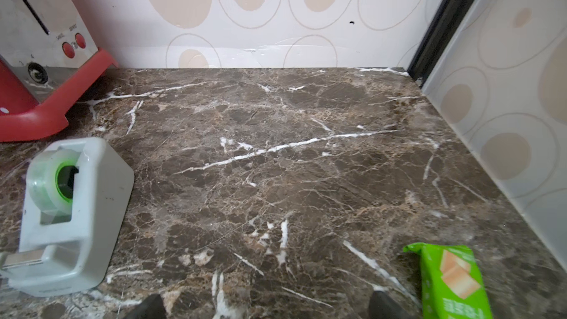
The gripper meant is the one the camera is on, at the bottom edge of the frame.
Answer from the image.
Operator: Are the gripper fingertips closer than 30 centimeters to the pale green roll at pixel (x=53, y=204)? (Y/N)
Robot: Y
